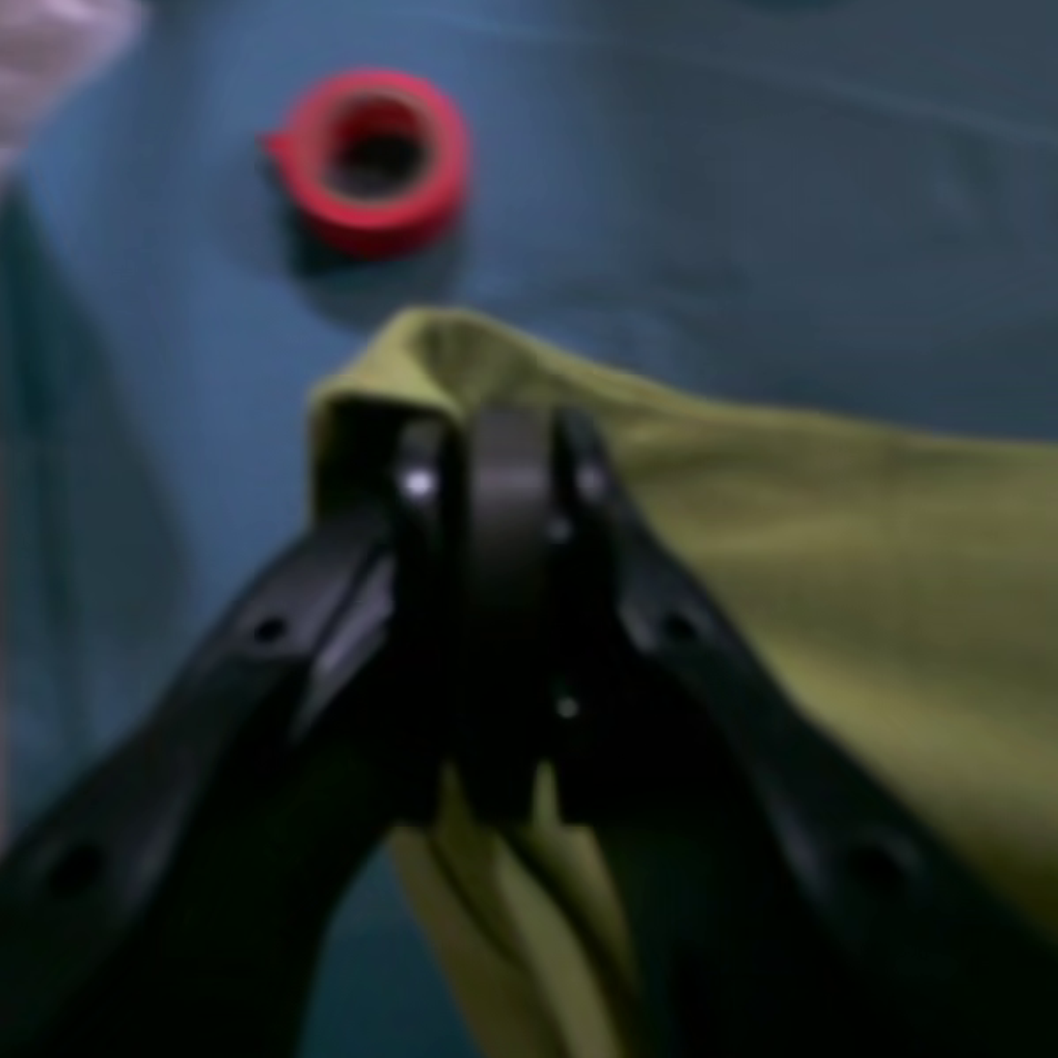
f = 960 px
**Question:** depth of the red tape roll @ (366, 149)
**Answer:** 26.0cm.

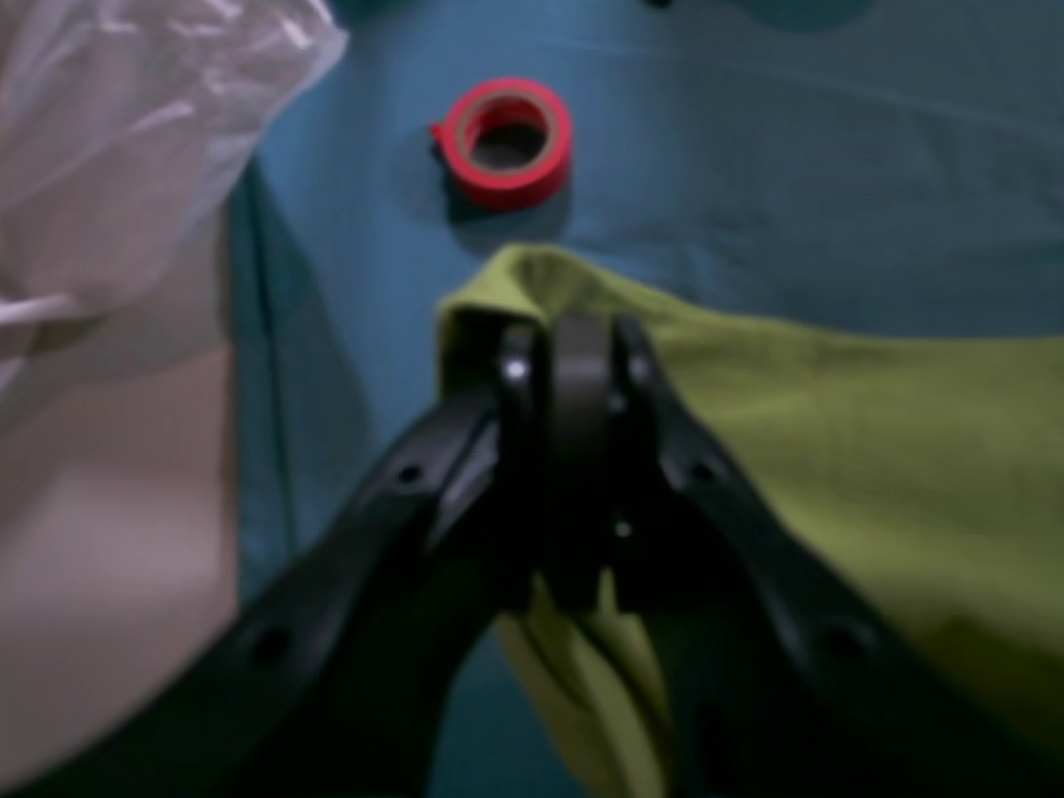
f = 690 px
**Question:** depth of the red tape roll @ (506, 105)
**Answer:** 25.8cm.

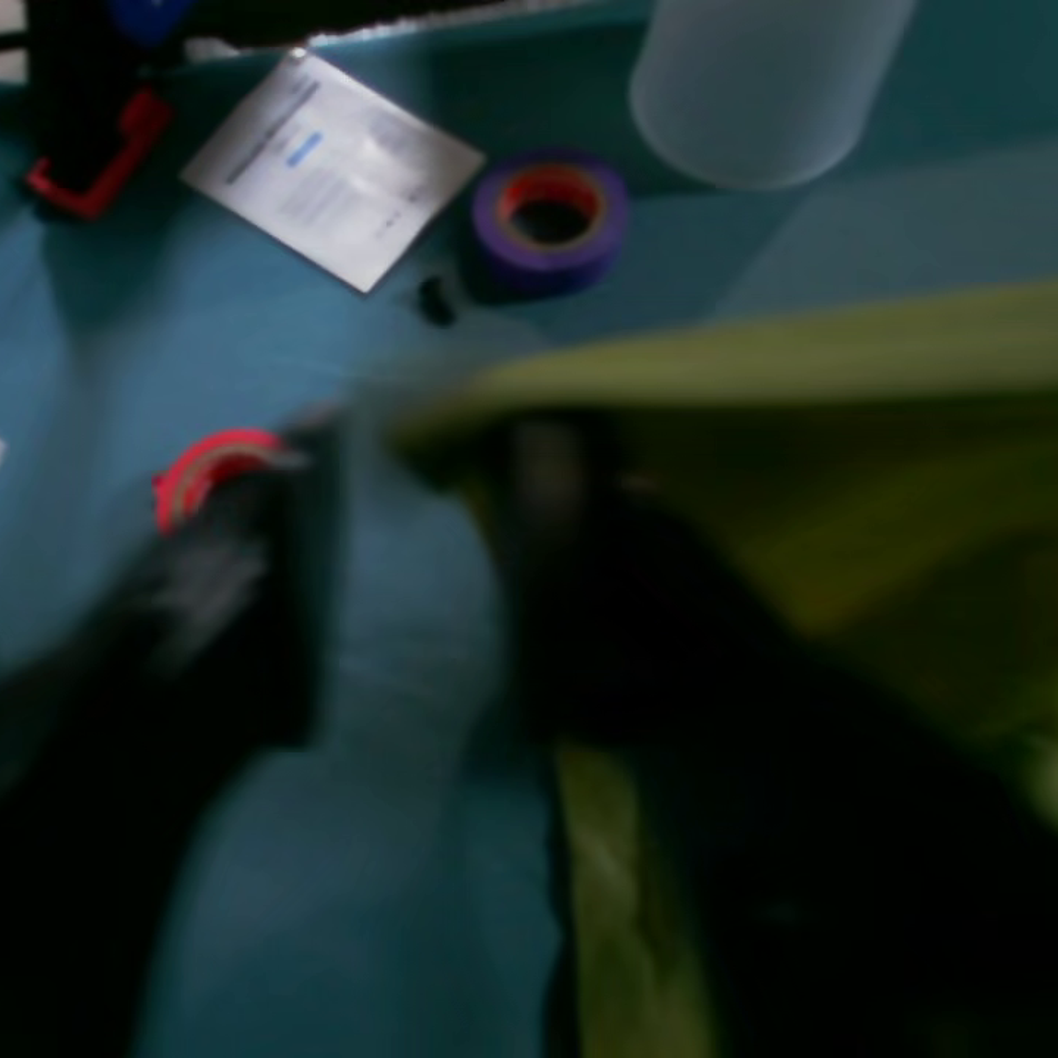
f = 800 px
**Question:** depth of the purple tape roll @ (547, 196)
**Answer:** 28.3cm.

